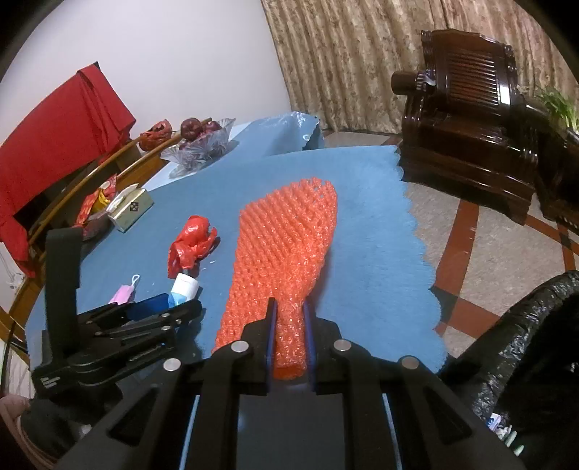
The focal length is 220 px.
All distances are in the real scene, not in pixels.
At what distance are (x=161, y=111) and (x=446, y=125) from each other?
193.1 centimetres

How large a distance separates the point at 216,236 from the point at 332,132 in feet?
7.17

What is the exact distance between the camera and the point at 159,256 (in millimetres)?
316

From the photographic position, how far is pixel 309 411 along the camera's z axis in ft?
0.41

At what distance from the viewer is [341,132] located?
6.636 ft

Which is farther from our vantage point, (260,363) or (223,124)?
(223,124)

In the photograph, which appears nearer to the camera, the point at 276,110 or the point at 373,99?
the point at 373,99

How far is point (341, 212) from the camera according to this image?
0.884 ft

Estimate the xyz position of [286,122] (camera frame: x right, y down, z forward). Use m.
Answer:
(-0.011, -0.466, 0.743)

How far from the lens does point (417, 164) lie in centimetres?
99.7

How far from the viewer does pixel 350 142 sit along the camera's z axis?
175.5 cm

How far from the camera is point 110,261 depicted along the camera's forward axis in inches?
14.81

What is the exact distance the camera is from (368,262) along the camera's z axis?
206 mm

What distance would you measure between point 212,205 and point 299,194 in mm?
262

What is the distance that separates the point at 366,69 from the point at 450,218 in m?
1.55

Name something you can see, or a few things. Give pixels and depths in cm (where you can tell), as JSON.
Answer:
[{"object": "orange foam fruit net", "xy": [285, 246]}, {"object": "black-lined trash bin", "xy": [524, 343]}, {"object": "dark wooden armchair", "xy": [466, 108]}, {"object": "tube", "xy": [182, 287], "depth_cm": 20.9}]

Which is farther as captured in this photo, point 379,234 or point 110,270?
point 110,270

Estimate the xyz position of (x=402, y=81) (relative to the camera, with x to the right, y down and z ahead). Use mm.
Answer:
(553, -809, 755)
